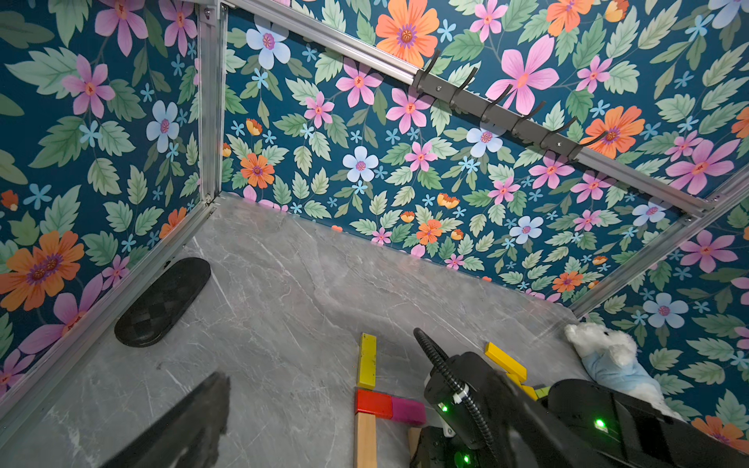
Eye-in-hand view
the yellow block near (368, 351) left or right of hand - right
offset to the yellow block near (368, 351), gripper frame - 1.1 cm to the right, then 30.4 cm down, then 27.3 cm forward
